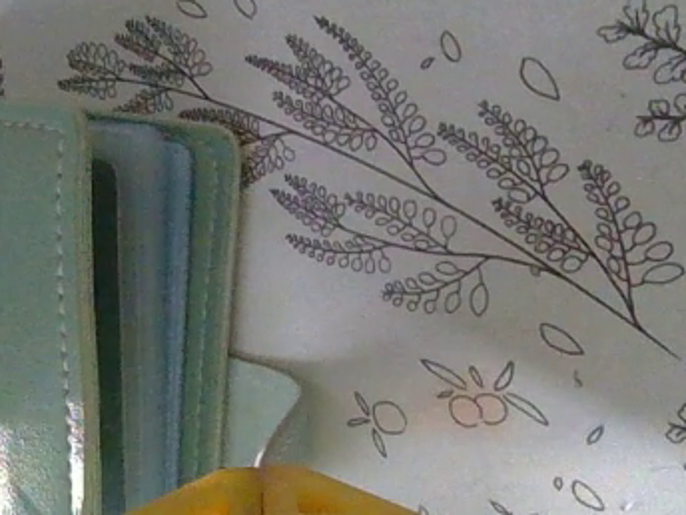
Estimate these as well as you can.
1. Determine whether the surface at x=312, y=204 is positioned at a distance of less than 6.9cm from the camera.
nope
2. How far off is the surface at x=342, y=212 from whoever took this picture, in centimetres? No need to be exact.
13cm
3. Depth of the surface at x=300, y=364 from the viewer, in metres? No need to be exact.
0.13m
